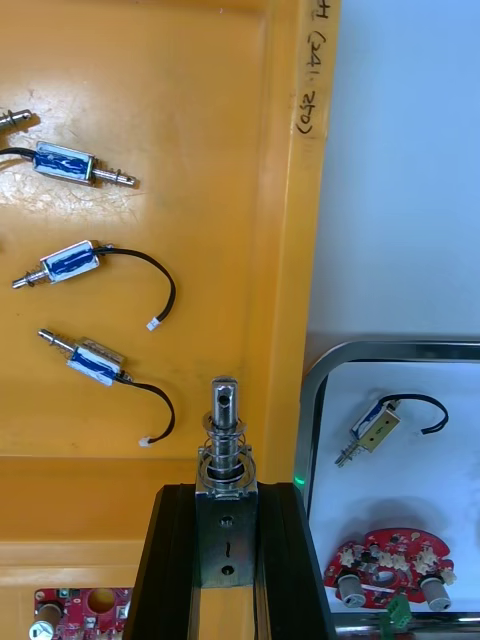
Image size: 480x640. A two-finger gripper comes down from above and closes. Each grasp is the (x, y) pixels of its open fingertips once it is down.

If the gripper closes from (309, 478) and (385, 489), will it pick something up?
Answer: No

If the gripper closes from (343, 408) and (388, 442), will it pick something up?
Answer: Yes

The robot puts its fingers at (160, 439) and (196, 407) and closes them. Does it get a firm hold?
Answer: No

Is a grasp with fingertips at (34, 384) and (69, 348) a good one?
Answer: No

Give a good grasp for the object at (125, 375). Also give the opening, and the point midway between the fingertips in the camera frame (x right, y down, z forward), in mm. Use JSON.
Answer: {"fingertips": [[91, 394], [145, 353]], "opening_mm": 43, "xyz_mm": [-70, 40, 243]}

